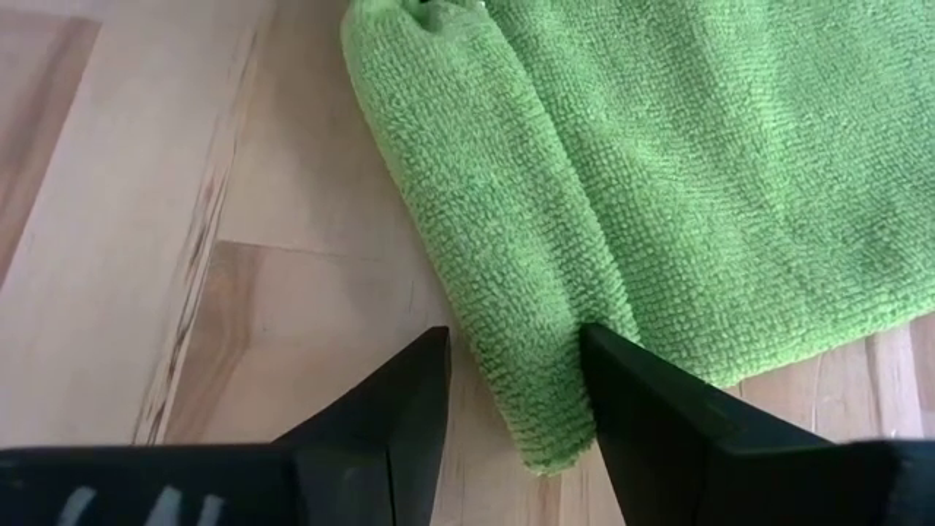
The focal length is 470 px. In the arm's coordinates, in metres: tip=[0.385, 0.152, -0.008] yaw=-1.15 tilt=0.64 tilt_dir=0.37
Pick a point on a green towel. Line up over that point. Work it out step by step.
Green towel: pixel (482, 219)
Spot straight below the gripper: (517, 345)
Offset right in the image ≈ -0.008 m
Offset up in the image ≈ 0.029 m
Image right, in the arm's axes = (cos(yaw), sin(yaw)) = (cos(-1.15), sin(-1.15)) = (0.408, -0.913)
Image up, in the arm's axes = (-sin(yaw), cos(yaw)) = (0.913, 0.408)
Move = offset right * image right + offset up * image up = -0.008 * (0.408, -0.913) + 0.029 * (0.913, 0.408) = (0.023, 0.019) m
Target = tip + move = (0.385, 0.152) + (0.023, 0.019) = (0.408, 0.171) m
Distance to move = sqrt(0.023^2 + 0.019^2) = 0.030 m
Lined up to begin with (within 0.02 m)? 0.030 >= 0.02, so no
